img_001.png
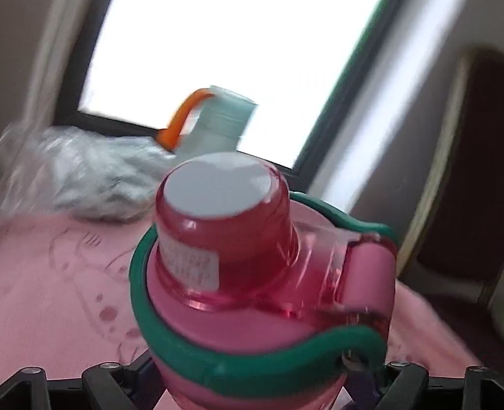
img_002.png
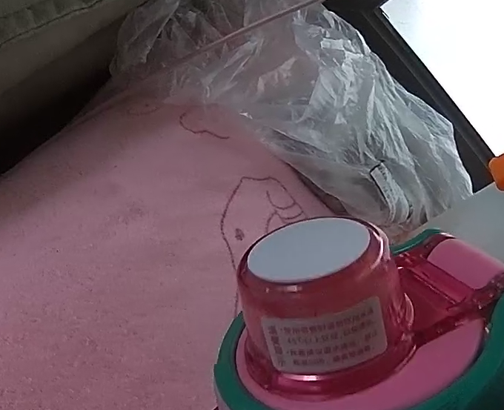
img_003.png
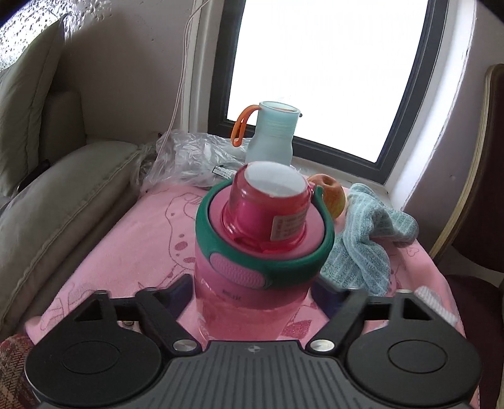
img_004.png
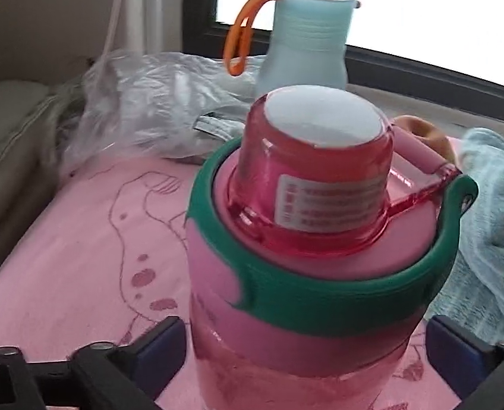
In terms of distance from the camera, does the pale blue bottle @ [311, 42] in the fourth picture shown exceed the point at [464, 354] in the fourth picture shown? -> yes
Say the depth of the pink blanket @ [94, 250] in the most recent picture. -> about 11.9 inches
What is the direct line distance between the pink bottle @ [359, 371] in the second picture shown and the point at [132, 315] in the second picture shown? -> about 5.5 inches
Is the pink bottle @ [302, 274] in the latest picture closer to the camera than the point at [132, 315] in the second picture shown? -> yes
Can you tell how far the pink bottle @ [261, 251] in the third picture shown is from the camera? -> about 3.3 inches
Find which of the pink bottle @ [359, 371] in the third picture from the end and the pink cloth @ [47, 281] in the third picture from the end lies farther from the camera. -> the pink cloth
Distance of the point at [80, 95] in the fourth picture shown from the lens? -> about 16.6 inches
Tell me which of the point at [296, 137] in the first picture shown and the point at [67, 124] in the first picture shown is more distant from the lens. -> the point at [296, 137] in the first picture shown
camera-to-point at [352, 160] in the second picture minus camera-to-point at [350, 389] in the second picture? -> about 9.3 inches
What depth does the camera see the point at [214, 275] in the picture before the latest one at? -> about 3.6 inches
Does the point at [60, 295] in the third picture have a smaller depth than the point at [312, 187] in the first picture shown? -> yes
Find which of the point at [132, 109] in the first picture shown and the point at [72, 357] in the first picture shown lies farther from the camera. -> the point at [132, 109] in the first picture shown
